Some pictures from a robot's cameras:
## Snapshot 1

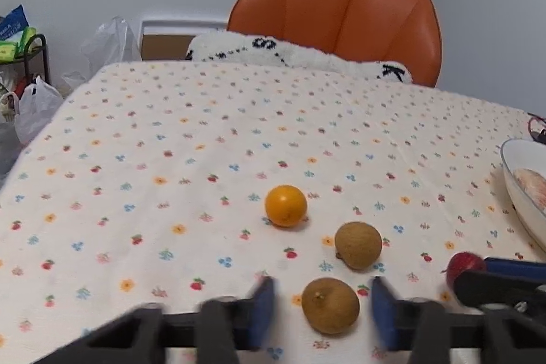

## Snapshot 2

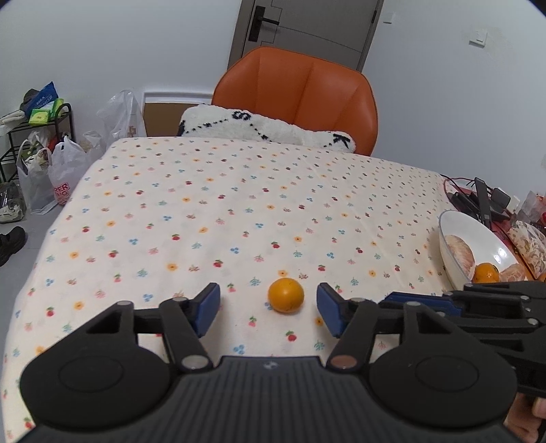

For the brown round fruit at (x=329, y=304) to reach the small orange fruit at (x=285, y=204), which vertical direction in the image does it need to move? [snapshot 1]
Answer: up
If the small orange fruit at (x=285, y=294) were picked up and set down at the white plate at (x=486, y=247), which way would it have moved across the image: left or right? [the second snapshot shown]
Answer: right
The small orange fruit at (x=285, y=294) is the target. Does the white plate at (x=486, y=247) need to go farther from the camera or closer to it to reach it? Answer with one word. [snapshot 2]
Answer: closer
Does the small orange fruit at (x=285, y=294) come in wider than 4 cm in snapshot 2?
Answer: no
